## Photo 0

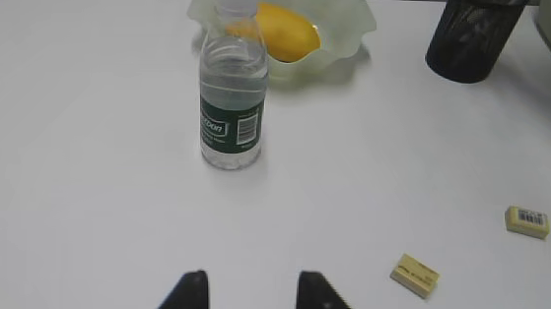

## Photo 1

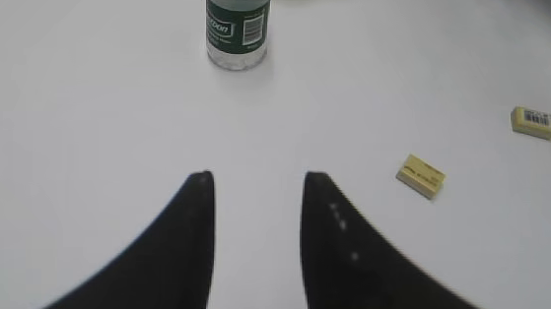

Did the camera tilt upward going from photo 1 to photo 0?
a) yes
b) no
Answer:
a
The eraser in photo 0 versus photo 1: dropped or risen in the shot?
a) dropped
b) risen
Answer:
a
